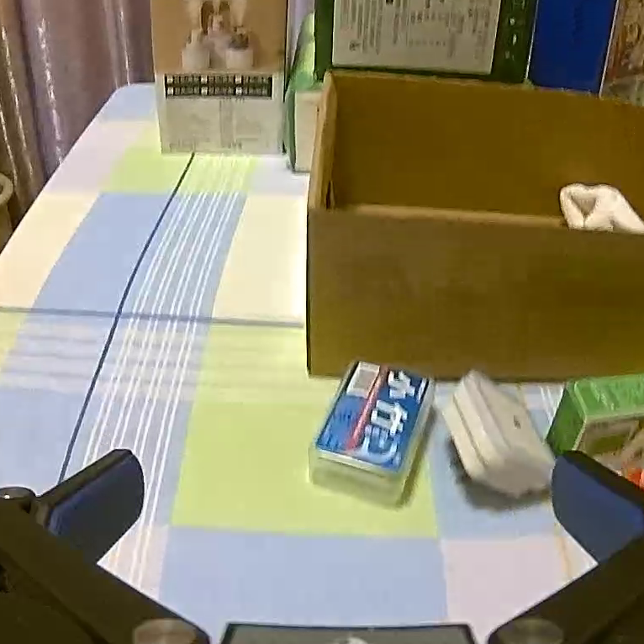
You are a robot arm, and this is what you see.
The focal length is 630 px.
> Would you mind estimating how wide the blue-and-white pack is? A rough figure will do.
57 millimeters
